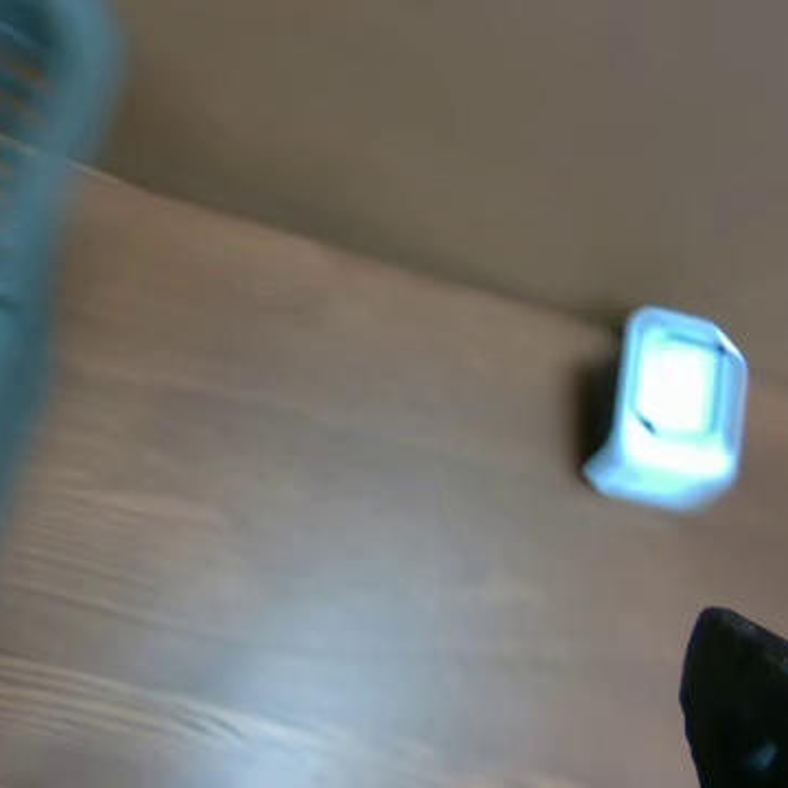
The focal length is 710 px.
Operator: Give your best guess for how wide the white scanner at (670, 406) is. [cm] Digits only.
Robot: 10.3
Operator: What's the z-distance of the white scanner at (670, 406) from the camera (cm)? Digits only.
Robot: 52.3
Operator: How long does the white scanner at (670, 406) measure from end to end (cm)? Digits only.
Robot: 14.8
